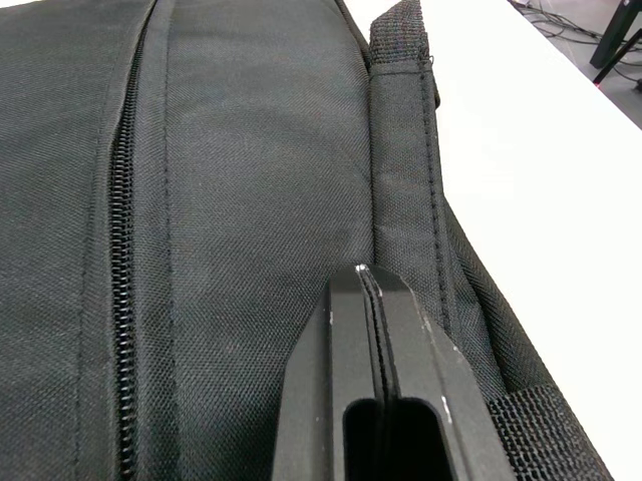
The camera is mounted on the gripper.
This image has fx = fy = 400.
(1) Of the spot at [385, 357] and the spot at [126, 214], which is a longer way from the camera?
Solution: the spot at [126, 214]
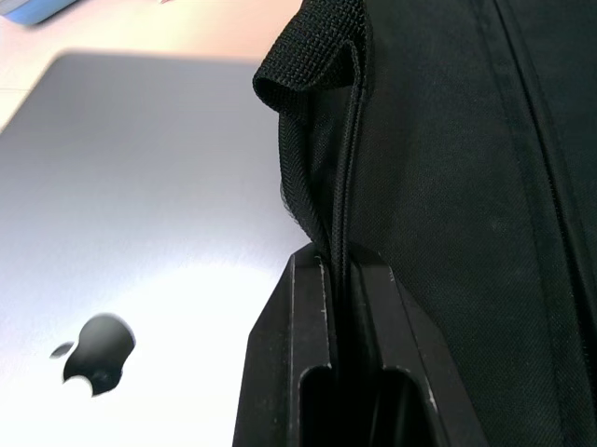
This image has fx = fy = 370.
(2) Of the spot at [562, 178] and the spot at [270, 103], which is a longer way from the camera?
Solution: the spot at [562, 178]
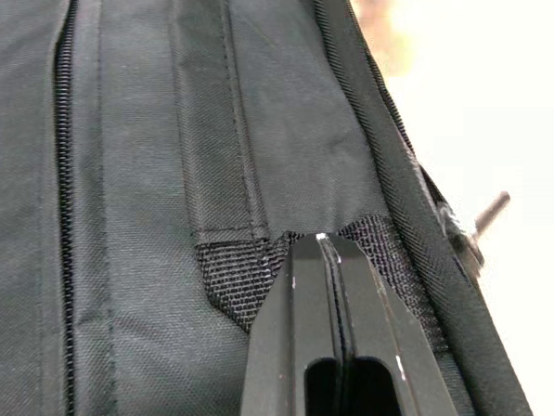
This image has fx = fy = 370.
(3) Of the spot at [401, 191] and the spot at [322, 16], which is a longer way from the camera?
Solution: the spot at [322, 16]
